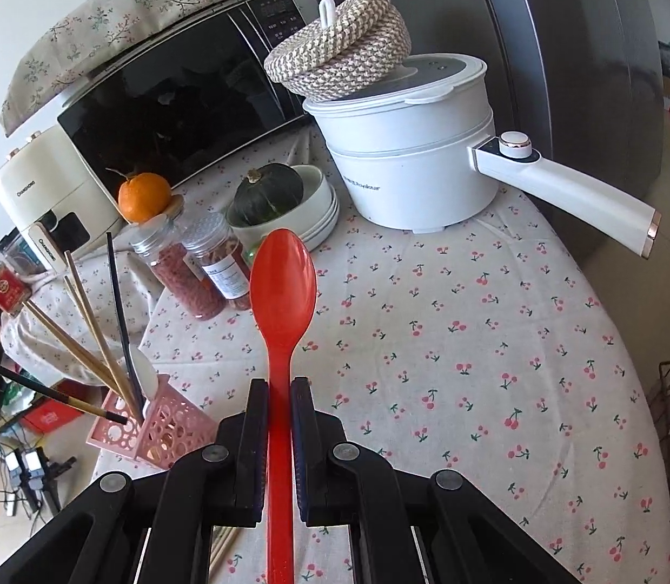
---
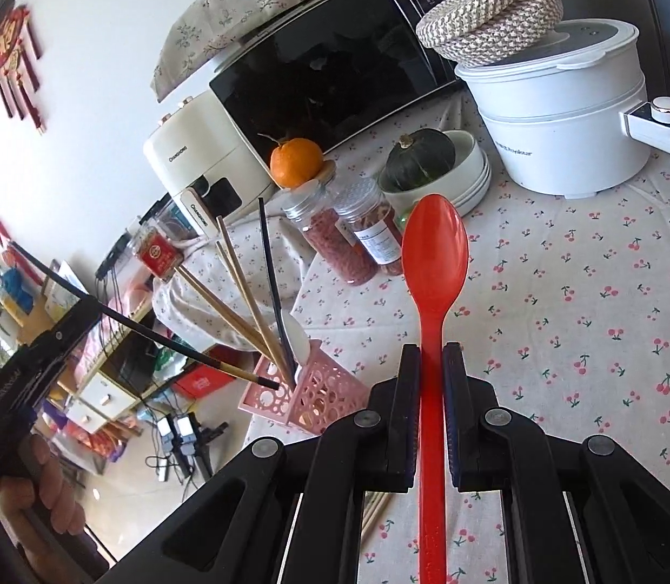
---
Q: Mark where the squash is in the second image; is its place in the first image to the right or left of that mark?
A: Left.
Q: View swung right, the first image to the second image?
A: No.
